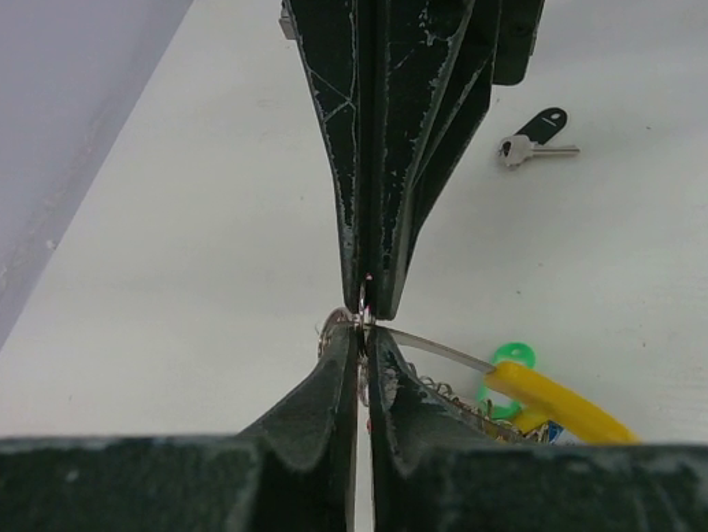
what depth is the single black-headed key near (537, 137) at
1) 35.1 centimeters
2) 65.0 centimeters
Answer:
1
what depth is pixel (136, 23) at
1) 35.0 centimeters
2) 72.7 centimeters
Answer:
2
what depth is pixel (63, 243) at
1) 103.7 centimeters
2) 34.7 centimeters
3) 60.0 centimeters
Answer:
3
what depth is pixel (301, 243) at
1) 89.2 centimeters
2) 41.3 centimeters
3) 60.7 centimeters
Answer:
2
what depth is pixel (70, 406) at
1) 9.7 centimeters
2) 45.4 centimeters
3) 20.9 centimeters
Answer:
2
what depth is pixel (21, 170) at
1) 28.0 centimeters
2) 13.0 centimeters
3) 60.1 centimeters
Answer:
3
